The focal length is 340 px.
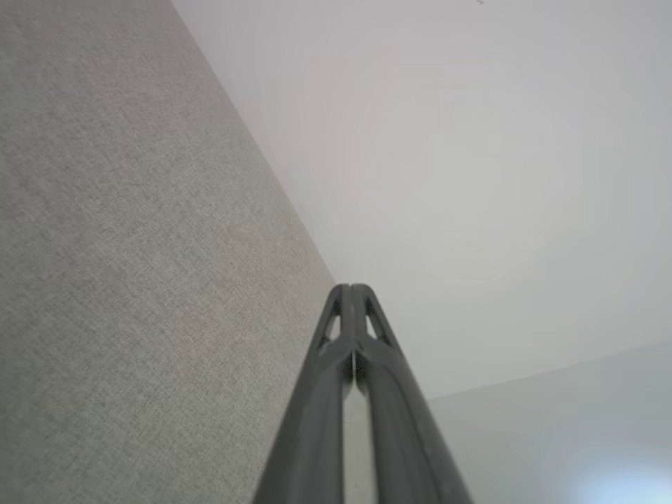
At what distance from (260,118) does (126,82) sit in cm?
34.5

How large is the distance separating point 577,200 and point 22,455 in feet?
2.273

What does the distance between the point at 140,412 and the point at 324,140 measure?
49.5cm

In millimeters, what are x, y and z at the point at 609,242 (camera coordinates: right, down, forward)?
(487, -16, 584)

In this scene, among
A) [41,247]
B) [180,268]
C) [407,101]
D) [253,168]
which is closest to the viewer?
[41,247]

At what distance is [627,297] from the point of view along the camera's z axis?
64.1 centimetres

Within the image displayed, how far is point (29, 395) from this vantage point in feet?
0.463

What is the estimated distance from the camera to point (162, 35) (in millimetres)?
325

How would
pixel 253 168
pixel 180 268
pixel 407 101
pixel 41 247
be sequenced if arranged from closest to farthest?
pixel 41 247 → pixel 180 268 → pixel 253 168 → pixel 407 101

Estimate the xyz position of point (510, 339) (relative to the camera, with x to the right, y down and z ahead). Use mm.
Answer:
(387, 195, 753)

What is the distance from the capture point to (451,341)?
78.5 centimetres

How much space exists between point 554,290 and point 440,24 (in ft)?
1.724

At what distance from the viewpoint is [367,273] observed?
716mm

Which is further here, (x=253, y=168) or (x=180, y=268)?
(x=253, y=168)

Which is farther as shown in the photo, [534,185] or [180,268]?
[534,185]

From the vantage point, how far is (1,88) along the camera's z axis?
0.556 ft

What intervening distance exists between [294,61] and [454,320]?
1.953 feet

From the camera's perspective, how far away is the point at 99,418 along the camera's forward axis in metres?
0.161

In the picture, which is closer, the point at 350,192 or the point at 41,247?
the point at 41,247

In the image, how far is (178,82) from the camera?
31.5cm

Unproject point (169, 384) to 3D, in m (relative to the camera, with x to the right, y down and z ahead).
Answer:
(-0.092, 0.073, 0.195)

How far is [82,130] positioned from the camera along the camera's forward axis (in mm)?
202

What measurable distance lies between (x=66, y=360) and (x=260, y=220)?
0.213 meters
